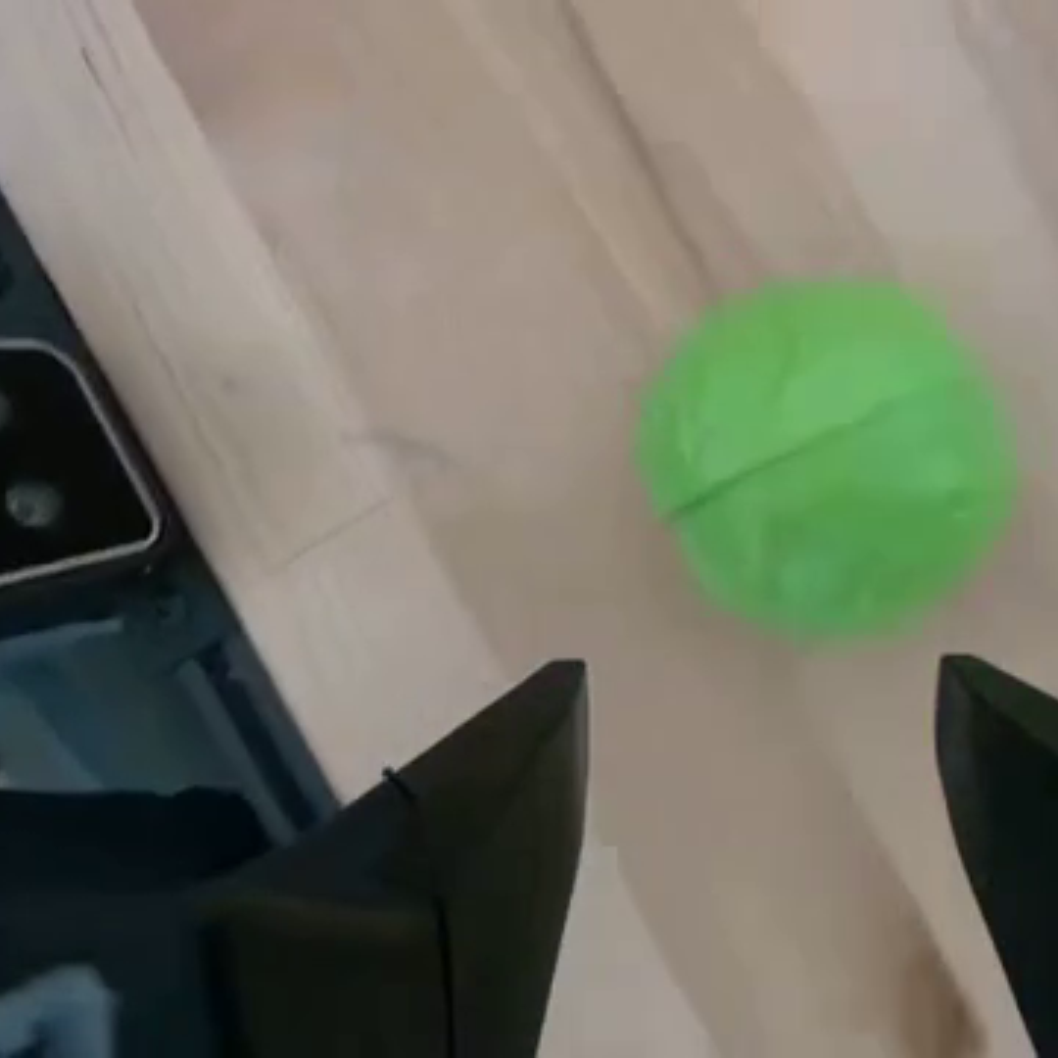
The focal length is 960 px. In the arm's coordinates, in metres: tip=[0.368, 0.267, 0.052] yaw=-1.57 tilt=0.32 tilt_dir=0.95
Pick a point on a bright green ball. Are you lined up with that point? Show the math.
Bright green ball: pixel (824, 436)
Spot straight below the gripper: (782, 651)
Error right in the picture ≈ 0.005 m
Error up in the picture ≈ 0.029 m
Picture right, in the arm's axes = (cos(yaw), sin(yaw)) = (cos(-1.57), sin(-1.57)) = (0.001, -1.000)
Picture up, in the arm's axes = (-sin(yaw), cos(yaw)) = (1.000, 0.001)
Move = error right × picture right + error up × picture up = 0.005 × (0.001, -1.000) + 0.029 × (1.000, 0.001) = (0.029, -0.005) m
New position = tip + move = (0.368, 0.267) + (0.029, -0.005) = (0.397, 0.262) m
Length of the move = √(0.029² + (-0.005)²) = 0.029 m
Lined up (within 0.02 m)? 0.029 ≥ 0.02, so no
